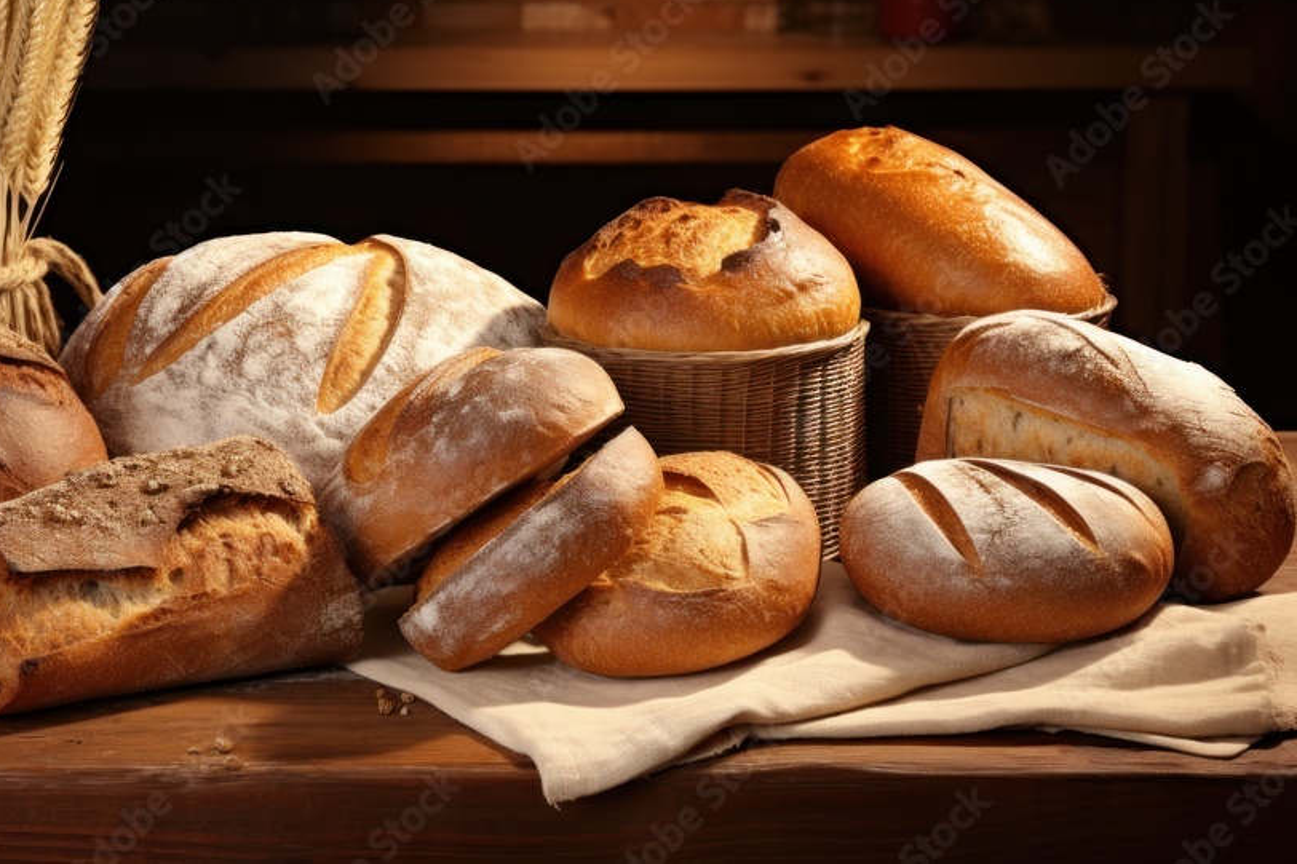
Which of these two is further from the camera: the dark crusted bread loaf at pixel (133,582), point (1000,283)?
point (1000,283)
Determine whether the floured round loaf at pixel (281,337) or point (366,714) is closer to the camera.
point (366,714)
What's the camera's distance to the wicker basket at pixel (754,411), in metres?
1.31
